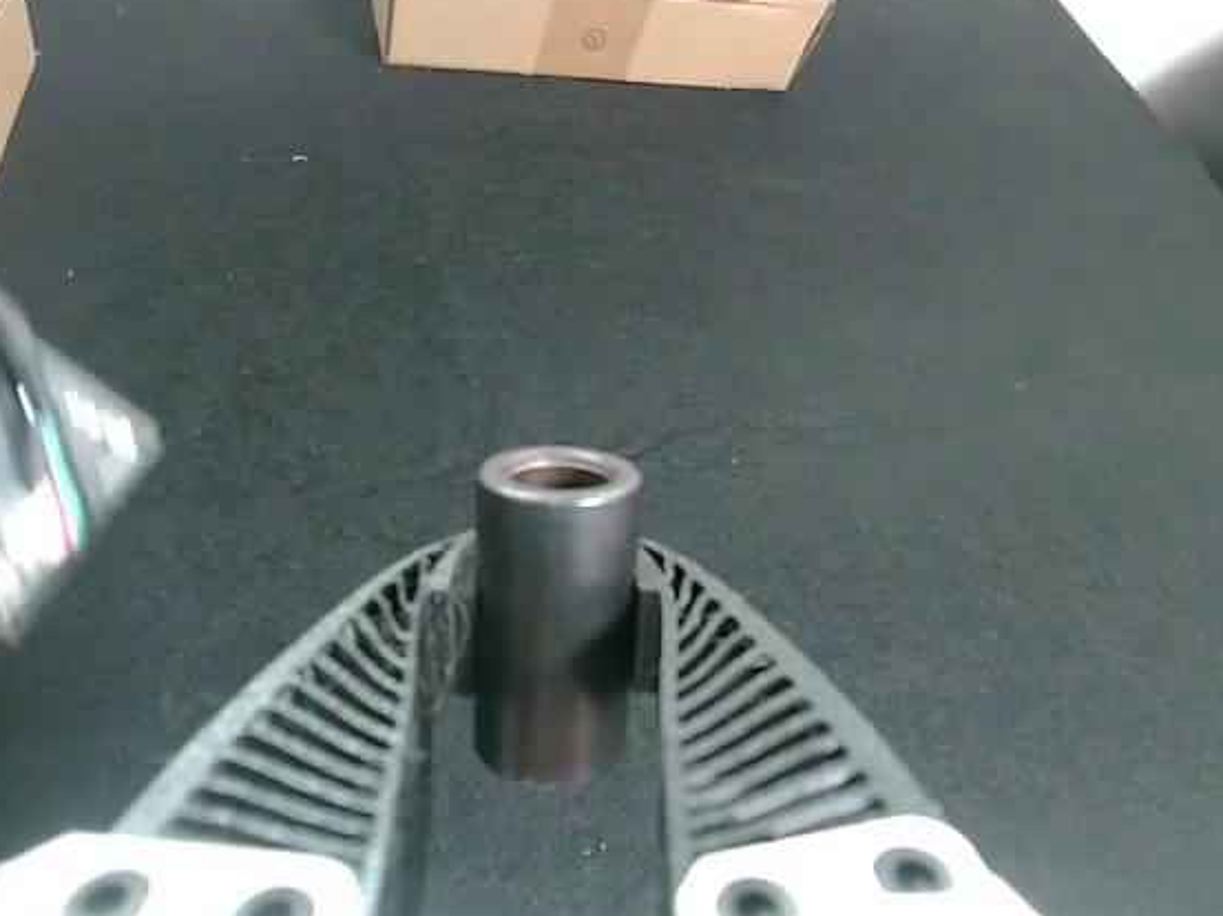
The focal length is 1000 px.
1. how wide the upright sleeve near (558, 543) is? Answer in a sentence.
A gripper closing on the upright sleeve near (558, 543) needs an opening of about 1.9 centimetres.
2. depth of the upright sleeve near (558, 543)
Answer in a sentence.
The distance between the lens and the upright sleeve near (558, 543) is 11.5 centimetres.
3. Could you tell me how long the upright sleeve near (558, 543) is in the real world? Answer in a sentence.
The length of the upright sleeve near (558, 543) is about 4.1 centimetres.
